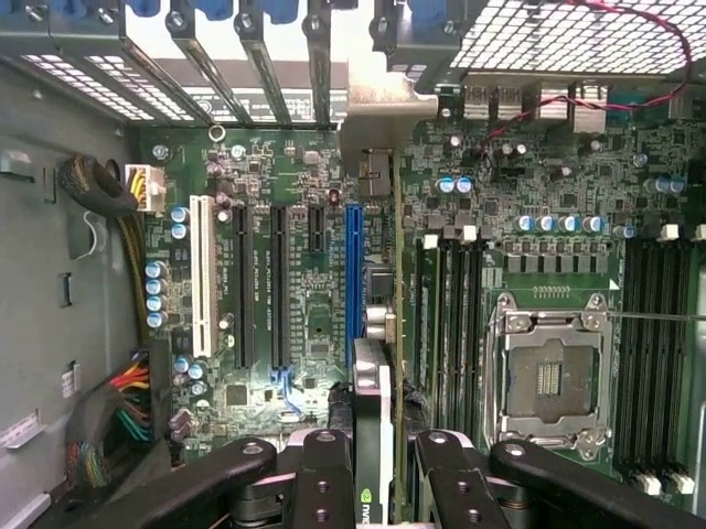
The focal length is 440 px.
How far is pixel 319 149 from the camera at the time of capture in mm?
240

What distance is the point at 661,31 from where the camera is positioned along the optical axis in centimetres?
16.3

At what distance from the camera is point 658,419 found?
259 millimetres

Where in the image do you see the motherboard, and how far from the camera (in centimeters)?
(288, 177), 24.0 centimeters

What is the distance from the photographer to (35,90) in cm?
16.0

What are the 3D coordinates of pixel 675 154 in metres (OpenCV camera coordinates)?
(0.189, -0.067, 0.250)

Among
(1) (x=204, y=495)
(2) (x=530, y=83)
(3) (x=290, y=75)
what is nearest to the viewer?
(1) (x=204, y=495)

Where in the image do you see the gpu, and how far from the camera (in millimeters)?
(375,398), 128 millimeters

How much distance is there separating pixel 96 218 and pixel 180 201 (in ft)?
0.162

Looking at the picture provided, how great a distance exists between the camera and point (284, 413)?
0.818 feet

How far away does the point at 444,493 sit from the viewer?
82 millimetres

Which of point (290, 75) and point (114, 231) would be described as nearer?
point (290, 75)

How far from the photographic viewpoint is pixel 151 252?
0.238 metres

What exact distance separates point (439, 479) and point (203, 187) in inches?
7.88

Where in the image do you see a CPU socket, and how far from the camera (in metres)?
[551, 376], 0.254 metres

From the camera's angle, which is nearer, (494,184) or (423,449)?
(423,449)

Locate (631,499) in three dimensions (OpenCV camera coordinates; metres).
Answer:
(0.052, 0.043, 0.081)

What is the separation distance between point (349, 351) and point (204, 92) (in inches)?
5.84

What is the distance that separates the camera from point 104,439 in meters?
0.185

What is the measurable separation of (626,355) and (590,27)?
18.3 centimetres
